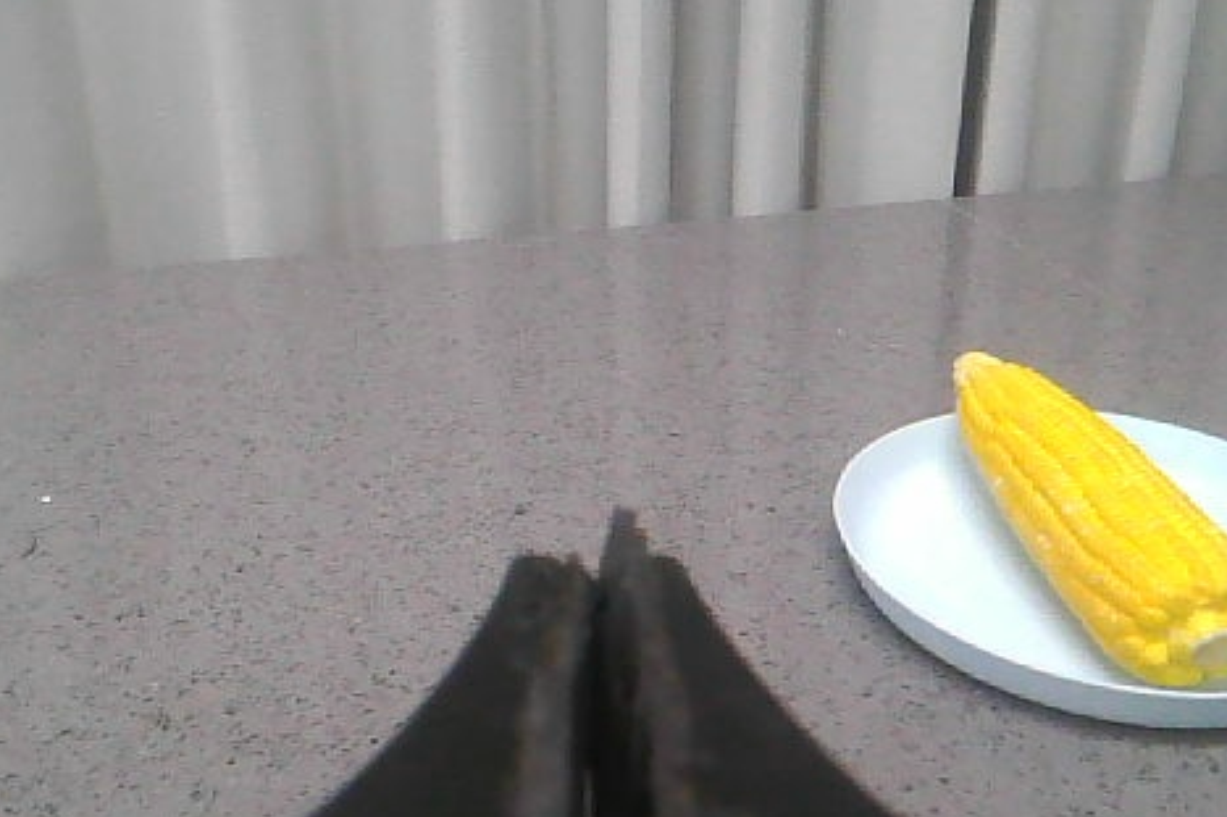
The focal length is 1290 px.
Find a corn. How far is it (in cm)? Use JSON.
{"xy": [1173, 602], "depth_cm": 38.0}
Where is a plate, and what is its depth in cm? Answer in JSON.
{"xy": [947, 571], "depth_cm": 45.5}
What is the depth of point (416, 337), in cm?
66.3
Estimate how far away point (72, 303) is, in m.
0.715
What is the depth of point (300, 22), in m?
0.751
